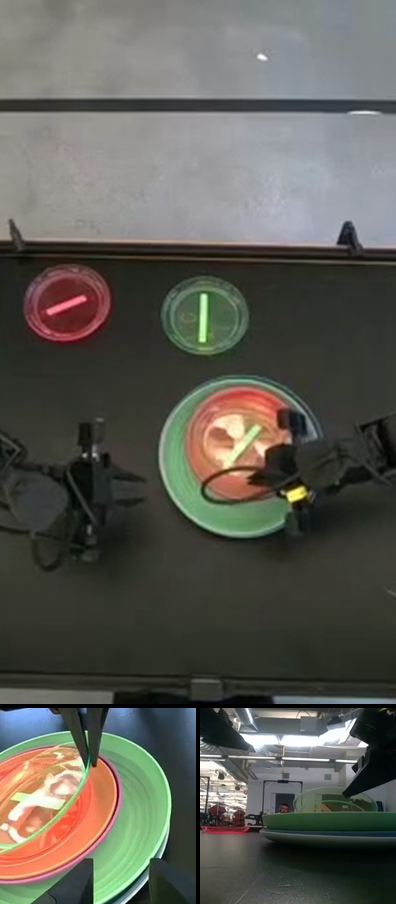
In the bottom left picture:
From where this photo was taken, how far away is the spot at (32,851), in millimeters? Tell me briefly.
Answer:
Somewhere near 252 millimeters.
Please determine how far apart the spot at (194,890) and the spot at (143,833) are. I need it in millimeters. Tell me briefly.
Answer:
About 188 millimeters apart.
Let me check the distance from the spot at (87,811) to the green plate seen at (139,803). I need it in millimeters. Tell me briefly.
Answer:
I'd say 58 millimeters.
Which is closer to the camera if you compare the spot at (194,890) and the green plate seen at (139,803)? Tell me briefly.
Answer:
Looks like the spot at (194,890).
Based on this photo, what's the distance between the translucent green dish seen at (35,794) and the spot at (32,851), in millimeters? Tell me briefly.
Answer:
It's about 84 millimeters.
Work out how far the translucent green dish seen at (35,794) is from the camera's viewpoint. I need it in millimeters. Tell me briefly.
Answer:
I'd estimate 314 millimeters.
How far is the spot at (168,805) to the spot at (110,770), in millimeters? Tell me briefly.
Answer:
I'd say 82 millimeters.
